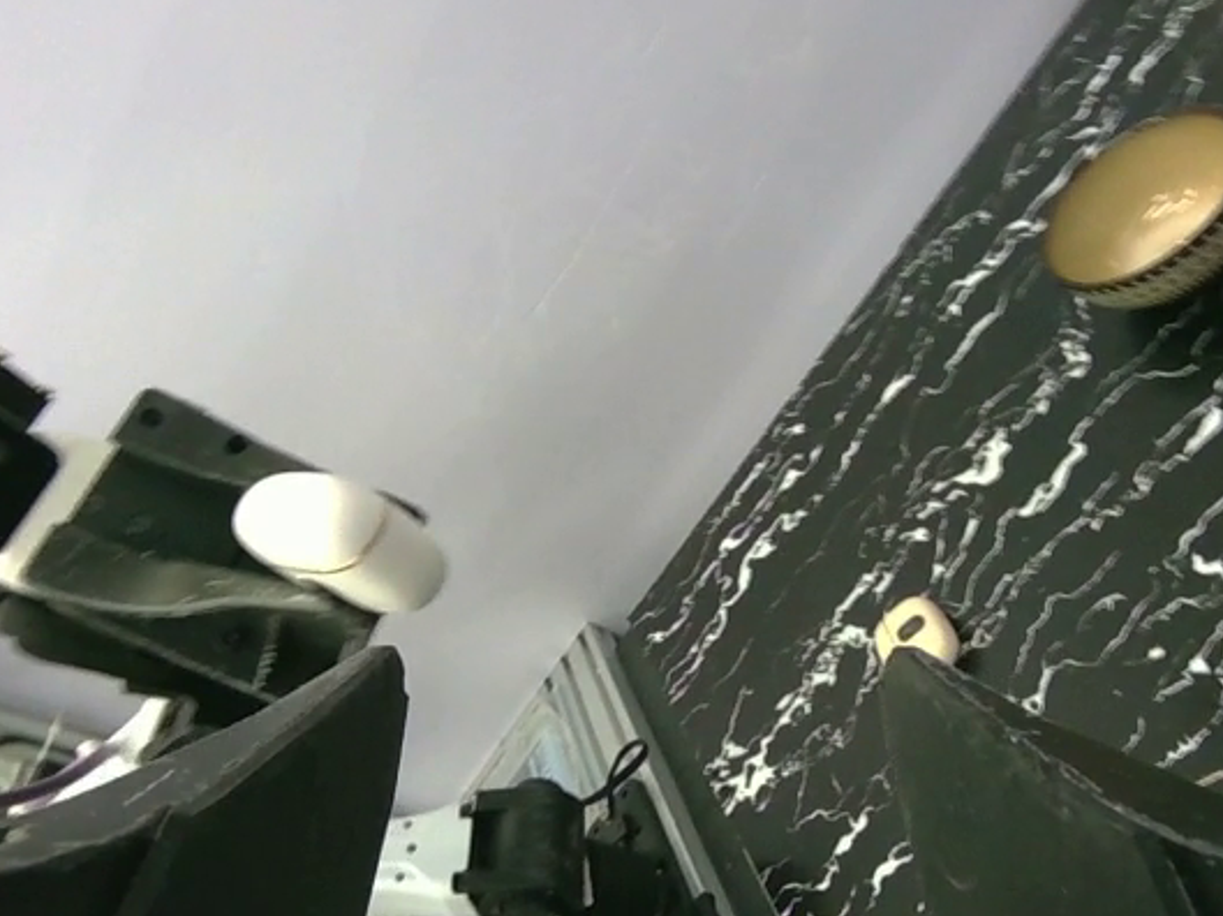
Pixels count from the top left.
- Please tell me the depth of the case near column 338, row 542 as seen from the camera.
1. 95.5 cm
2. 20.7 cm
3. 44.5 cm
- 2.
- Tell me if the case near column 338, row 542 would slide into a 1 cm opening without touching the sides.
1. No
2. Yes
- 1.
